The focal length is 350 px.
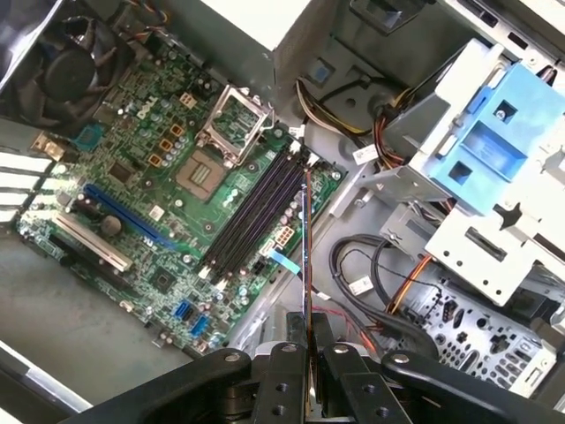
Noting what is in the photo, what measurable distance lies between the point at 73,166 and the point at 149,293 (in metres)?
0.15

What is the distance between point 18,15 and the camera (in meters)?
0.21

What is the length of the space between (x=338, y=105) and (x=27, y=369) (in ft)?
1.09

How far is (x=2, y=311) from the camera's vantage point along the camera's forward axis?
261mm

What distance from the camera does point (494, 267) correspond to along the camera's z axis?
210 mm

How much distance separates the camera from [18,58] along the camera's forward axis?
8.12 inches

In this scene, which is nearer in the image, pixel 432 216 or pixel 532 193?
pixel 532 193

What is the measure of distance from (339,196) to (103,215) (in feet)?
0.79

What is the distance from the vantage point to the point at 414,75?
32.2 centimetres

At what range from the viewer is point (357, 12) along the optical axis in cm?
21.1

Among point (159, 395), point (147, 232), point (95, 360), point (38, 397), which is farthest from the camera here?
point (147, 232)

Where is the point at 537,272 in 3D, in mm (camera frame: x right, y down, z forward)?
(167, 37, 227)

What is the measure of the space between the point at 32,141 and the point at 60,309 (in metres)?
0.15

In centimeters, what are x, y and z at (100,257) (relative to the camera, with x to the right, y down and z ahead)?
(-18.4, 4.2, 34.9)

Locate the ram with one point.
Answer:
[305,257]

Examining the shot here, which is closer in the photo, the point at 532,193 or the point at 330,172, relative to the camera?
the point at 532,193

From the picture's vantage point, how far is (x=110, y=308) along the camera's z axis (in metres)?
0.35

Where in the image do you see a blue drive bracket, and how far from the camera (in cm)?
(495,141), 20.4 cm

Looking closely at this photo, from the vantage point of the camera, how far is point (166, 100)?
0.34 metres
